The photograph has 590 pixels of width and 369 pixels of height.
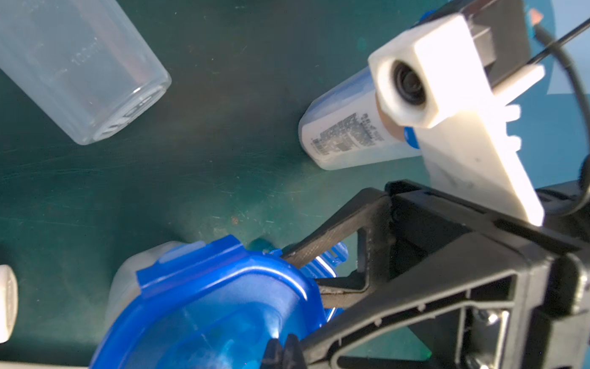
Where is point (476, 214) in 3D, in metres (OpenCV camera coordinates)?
(0.076, 0.012, 0.124)

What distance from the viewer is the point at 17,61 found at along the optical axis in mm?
126

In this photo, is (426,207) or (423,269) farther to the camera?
(426,207)

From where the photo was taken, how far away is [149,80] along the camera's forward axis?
0.152 meters

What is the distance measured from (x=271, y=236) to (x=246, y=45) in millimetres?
164

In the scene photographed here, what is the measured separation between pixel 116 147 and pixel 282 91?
0.494ft

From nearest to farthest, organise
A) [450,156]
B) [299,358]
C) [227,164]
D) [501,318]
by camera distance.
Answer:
[299,358] → [501,318] → [450,156] → [227,164]

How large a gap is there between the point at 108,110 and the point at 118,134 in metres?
0.062

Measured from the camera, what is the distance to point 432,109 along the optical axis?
103mm

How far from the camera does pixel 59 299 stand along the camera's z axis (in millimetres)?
174

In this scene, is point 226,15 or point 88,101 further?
point 226,15

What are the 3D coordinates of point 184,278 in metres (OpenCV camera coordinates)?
(-0.039, 0.031, 0.098)

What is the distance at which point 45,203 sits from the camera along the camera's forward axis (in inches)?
6.79

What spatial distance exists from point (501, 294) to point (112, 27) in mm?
204

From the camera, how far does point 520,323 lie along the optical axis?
10.3cm

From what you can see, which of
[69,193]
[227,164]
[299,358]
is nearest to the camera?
[299,358]

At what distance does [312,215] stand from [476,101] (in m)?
0.201

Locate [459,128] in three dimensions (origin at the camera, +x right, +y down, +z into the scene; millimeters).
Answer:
(62, -20, 110)

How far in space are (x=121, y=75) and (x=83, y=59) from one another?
1.8 cm

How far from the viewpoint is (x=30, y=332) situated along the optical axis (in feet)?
0.544

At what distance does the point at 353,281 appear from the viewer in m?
0.162

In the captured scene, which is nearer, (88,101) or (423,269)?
(423,269)

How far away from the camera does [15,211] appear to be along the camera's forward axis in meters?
0.164
